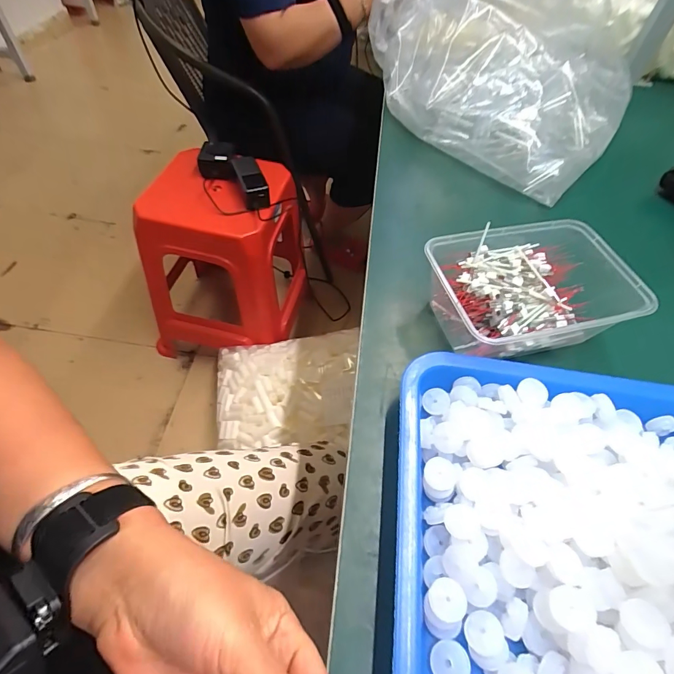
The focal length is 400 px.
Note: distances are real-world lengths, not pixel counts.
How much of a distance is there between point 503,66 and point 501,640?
25.11 inches

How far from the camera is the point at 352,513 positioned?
274 millimetres

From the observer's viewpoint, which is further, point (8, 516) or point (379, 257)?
point (379, 257)

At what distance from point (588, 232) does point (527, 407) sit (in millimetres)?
191

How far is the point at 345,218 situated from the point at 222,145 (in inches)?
19.90

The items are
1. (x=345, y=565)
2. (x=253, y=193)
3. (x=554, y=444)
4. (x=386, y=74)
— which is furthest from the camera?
(x=253, y=193)

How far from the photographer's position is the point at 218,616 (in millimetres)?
188

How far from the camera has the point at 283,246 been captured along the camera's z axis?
1.230m

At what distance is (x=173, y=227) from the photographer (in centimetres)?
84.4

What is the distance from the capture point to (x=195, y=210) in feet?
2.827

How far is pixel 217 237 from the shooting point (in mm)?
837

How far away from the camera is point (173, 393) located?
3.660 feet

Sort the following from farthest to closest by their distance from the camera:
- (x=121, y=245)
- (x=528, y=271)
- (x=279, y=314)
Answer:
1. (x=121, y=245)
2. (x=279, y=314)
3. (x=528, y=271)

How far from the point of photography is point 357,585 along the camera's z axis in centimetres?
25.2

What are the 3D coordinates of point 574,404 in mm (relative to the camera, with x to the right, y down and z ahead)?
(178, 50, 305)

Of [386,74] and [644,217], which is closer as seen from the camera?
[644,217]

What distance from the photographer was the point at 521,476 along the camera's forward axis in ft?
0.883

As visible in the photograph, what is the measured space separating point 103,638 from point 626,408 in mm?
370

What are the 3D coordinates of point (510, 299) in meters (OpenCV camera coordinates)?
(0.148, -0.032, 0.346)

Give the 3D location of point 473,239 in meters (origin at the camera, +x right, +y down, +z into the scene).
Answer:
(0.123, -0.089, 0.365)

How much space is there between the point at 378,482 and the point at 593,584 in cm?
13.5

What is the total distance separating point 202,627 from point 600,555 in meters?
0.224

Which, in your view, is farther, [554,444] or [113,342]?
[113,342]
